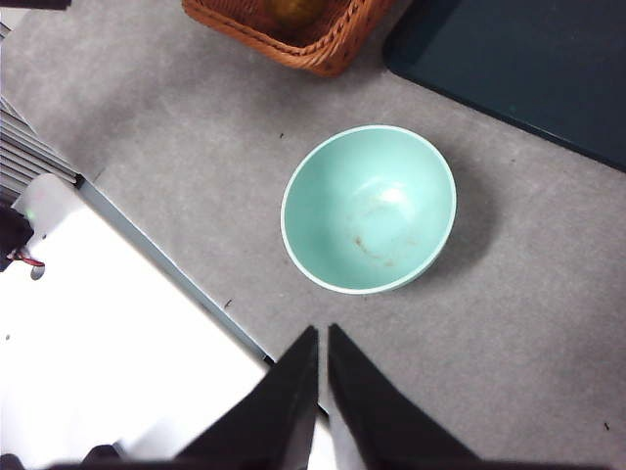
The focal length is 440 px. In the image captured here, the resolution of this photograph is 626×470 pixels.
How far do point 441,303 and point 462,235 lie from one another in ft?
0.170

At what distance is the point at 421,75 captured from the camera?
1.211ft

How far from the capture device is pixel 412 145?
11.72 inches

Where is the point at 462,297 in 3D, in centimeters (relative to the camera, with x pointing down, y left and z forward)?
(4.4, -9.9, 30.9)

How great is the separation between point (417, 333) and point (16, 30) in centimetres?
69.4

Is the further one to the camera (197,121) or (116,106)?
(116,106)

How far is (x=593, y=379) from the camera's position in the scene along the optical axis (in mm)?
267

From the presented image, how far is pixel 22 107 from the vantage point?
561 millimetres

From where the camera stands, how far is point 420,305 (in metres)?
0.317

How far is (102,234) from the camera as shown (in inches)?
17.38

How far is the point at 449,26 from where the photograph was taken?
376 millimetres

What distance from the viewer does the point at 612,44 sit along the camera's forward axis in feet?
1.057

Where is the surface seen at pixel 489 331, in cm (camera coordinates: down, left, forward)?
(6.5, -11.3, 29.5)

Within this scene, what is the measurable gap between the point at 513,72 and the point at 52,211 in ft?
1.533

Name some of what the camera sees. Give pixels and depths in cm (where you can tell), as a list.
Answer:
- plate (528, 59): 34.2 cm
- golden fruit (294, 9)
- teal-green bowl (369, 208): 35.0 cm

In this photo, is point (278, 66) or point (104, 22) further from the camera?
point (104, 22)

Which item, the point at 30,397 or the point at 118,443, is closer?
the point at 118,443

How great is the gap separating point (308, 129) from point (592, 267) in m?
0.247
